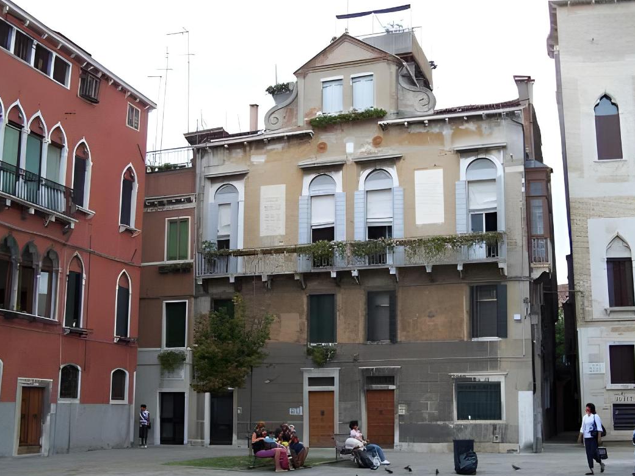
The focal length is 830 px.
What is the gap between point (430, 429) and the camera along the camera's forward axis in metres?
30.6

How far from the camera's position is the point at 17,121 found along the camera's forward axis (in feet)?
89.5

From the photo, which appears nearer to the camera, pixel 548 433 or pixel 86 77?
pixel 86 77

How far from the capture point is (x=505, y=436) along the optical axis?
97.1 ft

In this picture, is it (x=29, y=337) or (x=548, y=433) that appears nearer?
(x=29, y=337)

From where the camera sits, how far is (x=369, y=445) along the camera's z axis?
22.1m

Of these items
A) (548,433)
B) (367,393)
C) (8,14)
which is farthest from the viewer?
(548,433)

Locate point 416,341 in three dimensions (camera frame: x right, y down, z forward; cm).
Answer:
(376, 392, 3149)

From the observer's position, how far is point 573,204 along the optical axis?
33.5 meters

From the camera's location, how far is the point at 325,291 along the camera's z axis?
109ft

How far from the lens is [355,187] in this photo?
3356cm

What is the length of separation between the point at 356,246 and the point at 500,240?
555 centimetres

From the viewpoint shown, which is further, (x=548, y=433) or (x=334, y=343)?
(x=548, y=433)

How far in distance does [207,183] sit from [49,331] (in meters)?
10.5

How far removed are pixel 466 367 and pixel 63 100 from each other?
17.5 metres

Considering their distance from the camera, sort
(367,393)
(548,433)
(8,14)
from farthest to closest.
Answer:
(548,433)
(367,393)
(8,14)

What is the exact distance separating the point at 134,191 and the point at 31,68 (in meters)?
7.24

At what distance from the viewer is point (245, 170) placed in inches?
1395

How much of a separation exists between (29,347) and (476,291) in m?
15.9

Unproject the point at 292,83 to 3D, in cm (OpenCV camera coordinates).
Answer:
(-119, -723, 3911)

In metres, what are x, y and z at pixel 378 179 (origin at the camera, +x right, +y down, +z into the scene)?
(2.44, -2.34, 33.43)

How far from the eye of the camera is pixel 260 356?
28.2 metres

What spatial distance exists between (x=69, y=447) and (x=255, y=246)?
1084 cm
